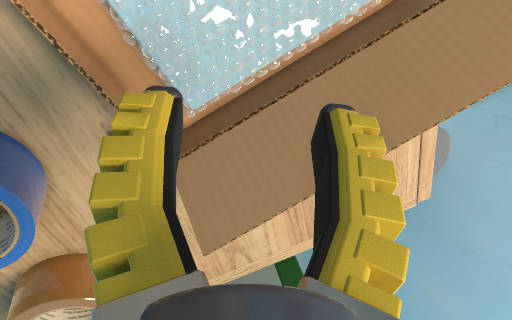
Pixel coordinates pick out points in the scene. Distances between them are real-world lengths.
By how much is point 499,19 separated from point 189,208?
0.736ft

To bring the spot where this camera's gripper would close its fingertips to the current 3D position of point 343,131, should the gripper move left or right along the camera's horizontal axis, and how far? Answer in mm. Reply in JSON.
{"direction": "right", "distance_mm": 31}

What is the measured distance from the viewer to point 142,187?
8.9cm

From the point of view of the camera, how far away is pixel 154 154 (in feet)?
0.322

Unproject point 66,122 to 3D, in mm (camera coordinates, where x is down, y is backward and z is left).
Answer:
(-26, -247, 132)

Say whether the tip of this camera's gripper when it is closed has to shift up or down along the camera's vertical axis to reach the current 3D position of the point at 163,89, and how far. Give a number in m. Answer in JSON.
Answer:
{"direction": "up", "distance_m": 0.018}

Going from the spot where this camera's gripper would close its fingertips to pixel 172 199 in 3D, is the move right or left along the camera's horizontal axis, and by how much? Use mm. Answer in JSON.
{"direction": "left", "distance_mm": 19}

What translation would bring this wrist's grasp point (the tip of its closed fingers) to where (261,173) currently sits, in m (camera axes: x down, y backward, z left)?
(0.014, -0.104, -0.006)

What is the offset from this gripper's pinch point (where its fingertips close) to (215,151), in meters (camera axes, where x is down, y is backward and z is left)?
(0.000, -0.121, 0.026)

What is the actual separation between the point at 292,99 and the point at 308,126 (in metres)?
0.024

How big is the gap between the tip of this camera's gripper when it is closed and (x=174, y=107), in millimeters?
28

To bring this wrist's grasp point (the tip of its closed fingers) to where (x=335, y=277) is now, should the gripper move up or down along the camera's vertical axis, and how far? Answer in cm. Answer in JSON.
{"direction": "down", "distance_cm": 3.1}

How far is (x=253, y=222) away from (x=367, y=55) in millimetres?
132

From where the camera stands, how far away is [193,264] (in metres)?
0.078

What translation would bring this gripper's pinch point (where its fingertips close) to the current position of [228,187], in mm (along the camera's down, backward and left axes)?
(23, -108, 16)

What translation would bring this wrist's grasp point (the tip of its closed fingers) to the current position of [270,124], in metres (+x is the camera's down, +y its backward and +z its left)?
(-0.018, -0.115, -0.012)

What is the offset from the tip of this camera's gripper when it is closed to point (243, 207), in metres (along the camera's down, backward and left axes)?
(0.035, -0.100, 0.006)

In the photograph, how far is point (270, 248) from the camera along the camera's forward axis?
396 mm

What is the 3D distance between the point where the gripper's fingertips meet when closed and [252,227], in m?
0.104

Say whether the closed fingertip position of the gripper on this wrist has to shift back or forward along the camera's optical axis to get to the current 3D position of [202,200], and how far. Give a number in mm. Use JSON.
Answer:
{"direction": "forward", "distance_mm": 111}
